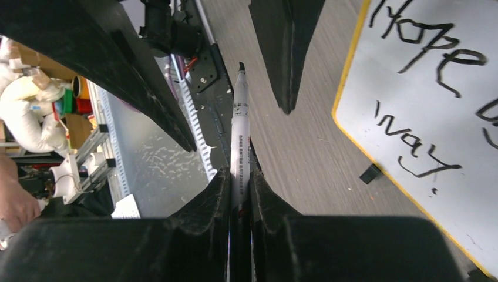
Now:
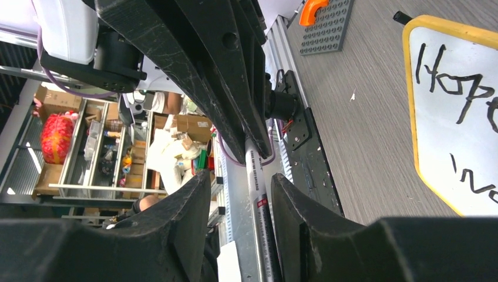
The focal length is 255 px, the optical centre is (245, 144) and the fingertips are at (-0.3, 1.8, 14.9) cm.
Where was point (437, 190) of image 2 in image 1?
[347, 131]
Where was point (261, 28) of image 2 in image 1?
out of view
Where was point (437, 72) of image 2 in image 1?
[400, 16]
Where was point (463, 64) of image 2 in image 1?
[437, 10]
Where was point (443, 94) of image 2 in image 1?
[396, 41]
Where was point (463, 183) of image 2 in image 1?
[379, 126]
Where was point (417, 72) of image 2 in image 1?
[374, 14]
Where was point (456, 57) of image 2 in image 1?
[431, 2]
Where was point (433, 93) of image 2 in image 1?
[384, 40]
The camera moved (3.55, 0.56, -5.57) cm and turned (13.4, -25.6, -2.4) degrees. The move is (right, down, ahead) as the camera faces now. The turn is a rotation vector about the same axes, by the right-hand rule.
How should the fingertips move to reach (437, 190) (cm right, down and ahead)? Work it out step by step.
Same point in image 1: (347, 131)
Lens distortion: small
With the camera's turn undone = (347, 131) rotated by (-13.4, 25.6, 2.4) degrees = (527, 208)
Shift in x = 527 - 437 = 90 px
Pixels from centre = 527 - 245 = 282 px
Depth = (focal length × move right - pixels from centre × move ahead) / shift = (255 × 3.55 - 282 × (-5.57)) / 90 = (905.25 - (-1570.74)) / 90 = 2475.99 / 90 = 27.5 cm
Right of the camera ≈ 20.9 cm
Down from the camera ≈ 5.1 cm
Offset = (right, down, depth) - fingertips = (20.9, 5.1, 27.5) - (-0.3, 1.8, 14.9) = (21.2, 3.3, 12.6) cm
Would closing now pinch that exact spot? no
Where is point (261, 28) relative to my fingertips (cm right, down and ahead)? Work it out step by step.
Same point in image 1: out of view, so can't triangulate
Depth by eye ≈ 16.4 cm
Right of the camera = (x - centre x) × depth / focal length = (261 - 245) × 16.4 / 255 = 1.0 cm
Down from the camera = (y - centre y) × depth / focal length = (28 - 144) × 16.4 / 255 = -7.5 cm
Offset = (right, down, depth) - fingertips = (1.0, -7.5, 16.4) - (-0.3, 1.8, 14.9) = (1.3, -9.3, 1.5) cm
Would closing now pinch that exact spot? no
